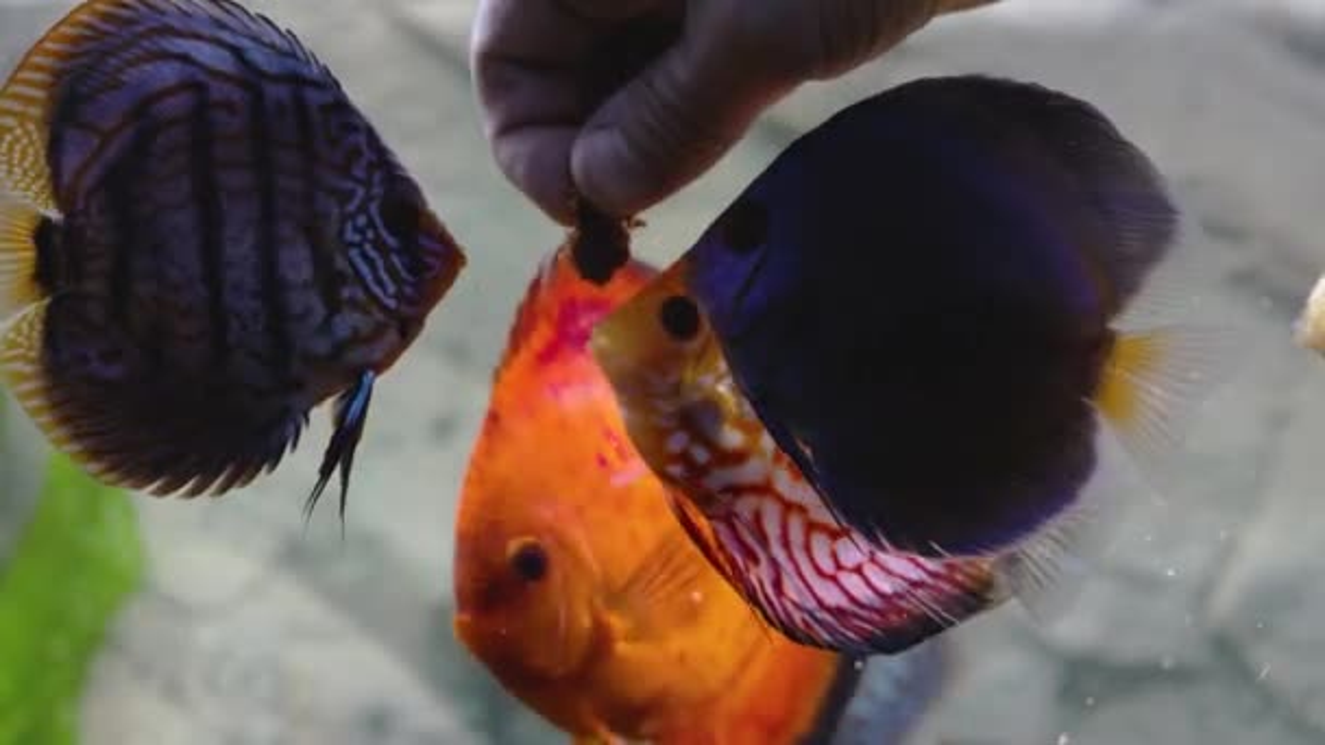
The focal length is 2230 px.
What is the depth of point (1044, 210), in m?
0.503
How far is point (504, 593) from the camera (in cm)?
65.7
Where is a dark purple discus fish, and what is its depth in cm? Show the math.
Location: (953, 308)
Edges: (704, 234), (1206, 391)
Span in the image = sqrt((1206 - 704)^2 + (391 - 234)^2) = 526 px
True span: about 11.8 cm
Depth = focal length * true span / span in the image = 2230 * 11.8 / 526 = 50.0 cm
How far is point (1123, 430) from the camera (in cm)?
52.0
